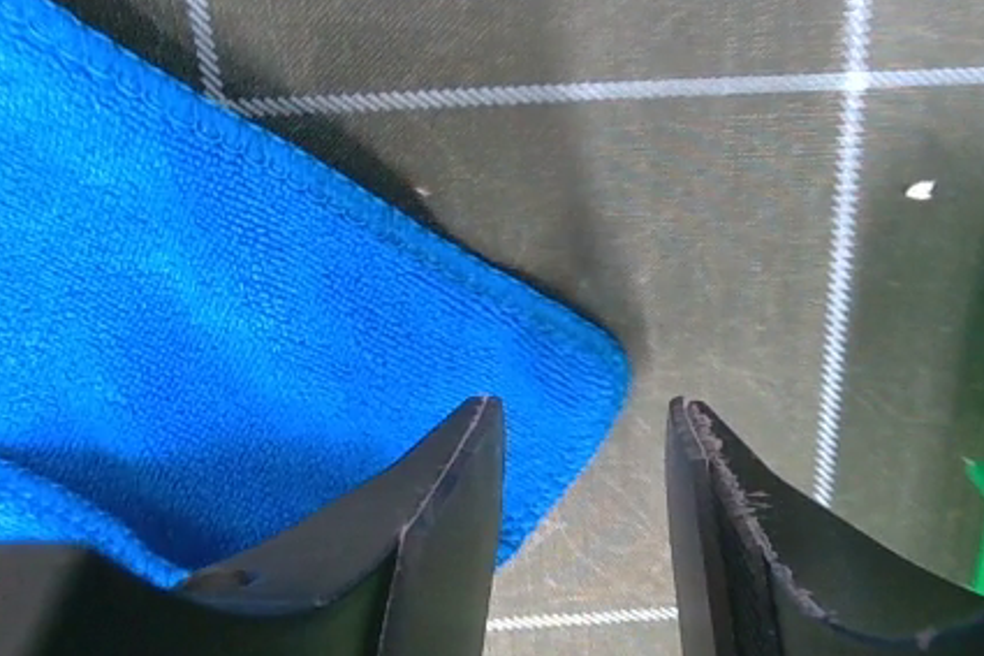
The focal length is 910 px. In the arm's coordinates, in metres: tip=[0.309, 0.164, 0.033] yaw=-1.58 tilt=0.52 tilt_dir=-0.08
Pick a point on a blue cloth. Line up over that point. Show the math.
Blue cloth: at (144, 332)
Where the gripper would land: (580, 382)
Offset right in the image ~ -0.074 m
Offset up in the image ~ 0.011 m
Image right, in the arm's axes = (cos(yaw), sin(yaw)) = (cos(-1.58), sin(-1.58)) = (-0.009, -1.000)
Image up, in the arm's axes = (-sin(yaw), cos(yaw)) = (1.000, -0.009)
Move = offset right * image right + offset up * image up = -0.074 * (-0.009, -1.000) + 0.011 * (1.000, -0.009) = (0.012, 0.074) m
Target = tip + move = (0.309, 0.164) + (0.012, 0.074) = (0.321, 0.238) m
Distance to move = sqrt(0.012**2 + 0.074**2) = 0.075 m
Lined up before the move (within 0.02 m)? 0.075 >= 0.02, so no
